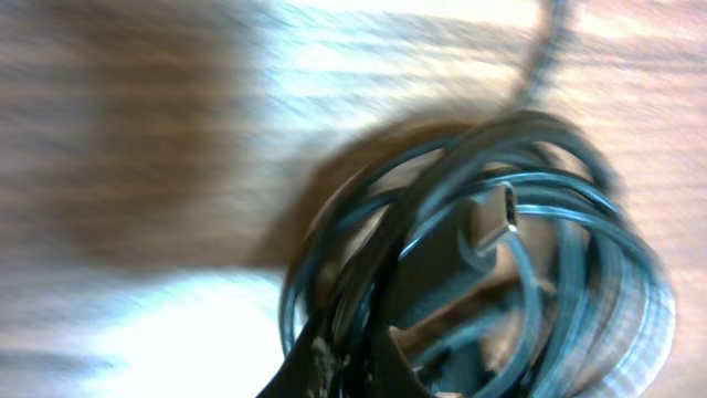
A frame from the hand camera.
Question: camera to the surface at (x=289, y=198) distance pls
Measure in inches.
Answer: 3.8

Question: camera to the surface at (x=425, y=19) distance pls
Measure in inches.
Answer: 3.8

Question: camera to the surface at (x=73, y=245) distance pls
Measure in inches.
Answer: 3.3

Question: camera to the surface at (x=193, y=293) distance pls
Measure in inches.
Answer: 3.8

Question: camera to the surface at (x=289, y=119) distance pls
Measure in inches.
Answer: 3.6

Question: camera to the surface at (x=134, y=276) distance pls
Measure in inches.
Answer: 3.5

